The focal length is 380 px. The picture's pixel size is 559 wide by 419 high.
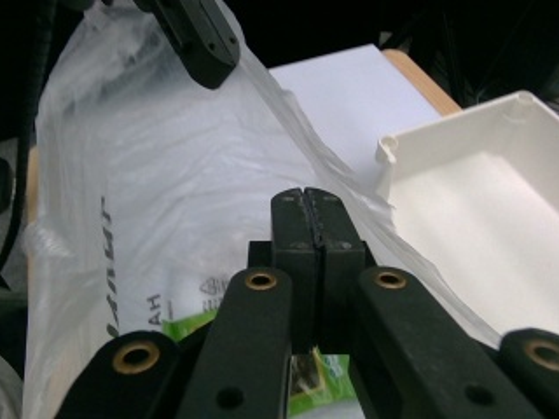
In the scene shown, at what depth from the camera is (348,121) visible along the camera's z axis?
1.702 ft

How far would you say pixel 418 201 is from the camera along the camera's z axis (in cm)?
43.4

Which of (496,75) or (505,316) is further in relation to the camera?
(496,75)

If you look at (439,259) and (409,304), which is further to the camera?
(439,259)

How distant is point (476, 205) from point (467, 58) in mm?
1336

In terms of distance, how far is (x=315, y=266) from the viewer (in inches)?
3.22

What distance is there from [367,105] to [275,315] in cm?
51.5

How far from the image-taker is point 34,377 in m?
0.34

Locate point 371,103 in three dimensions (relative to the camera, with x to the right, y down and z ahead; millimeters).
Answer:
(130, -150, 538)

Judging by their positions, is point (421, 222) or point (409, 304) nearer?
point (409, 304)

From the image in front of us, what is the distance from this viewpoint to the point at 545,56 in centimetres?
131.4

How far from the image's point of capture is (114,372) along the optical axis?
54 mm

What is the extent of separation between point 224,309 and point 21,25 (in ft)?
5.14

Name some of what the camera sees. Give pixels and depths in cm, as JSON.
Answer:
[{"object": "green-printed packet", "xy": [322, 370], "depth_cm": 31.1}]

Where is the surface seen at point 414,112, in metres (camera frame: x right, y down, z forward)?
(0.188, -0.135, 0.525)

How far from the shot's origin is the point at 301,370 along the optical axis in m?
0.31

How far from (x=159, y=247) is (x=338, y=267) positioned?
0.33 m

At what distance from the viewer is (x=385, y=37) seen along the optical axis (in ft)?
5.11
